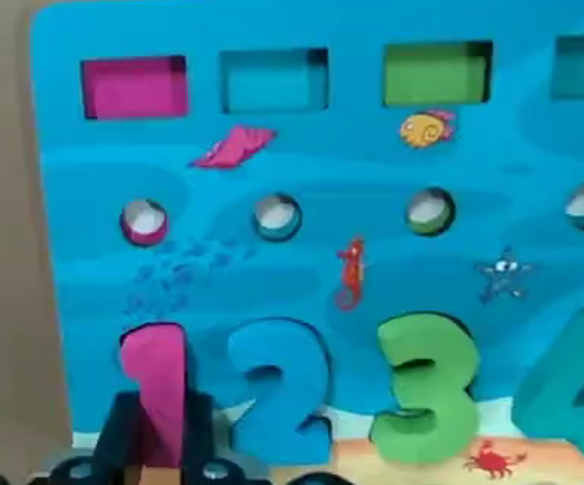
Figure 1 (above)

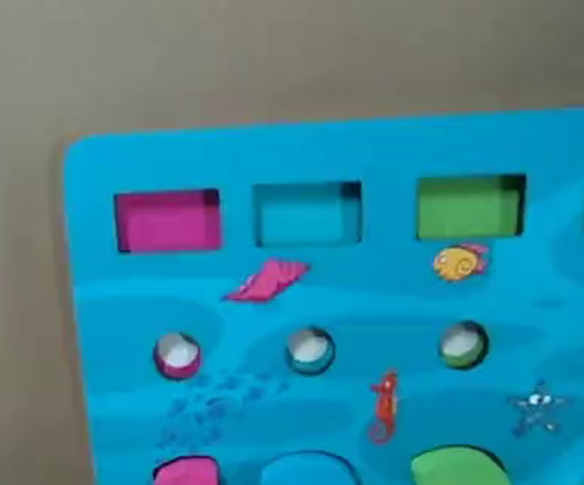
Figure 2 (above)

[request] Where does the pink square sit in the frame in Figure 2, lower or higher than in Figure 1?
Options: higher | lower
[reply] lower
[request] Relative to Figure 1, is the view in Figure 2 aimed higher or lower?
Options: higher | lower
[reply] higher
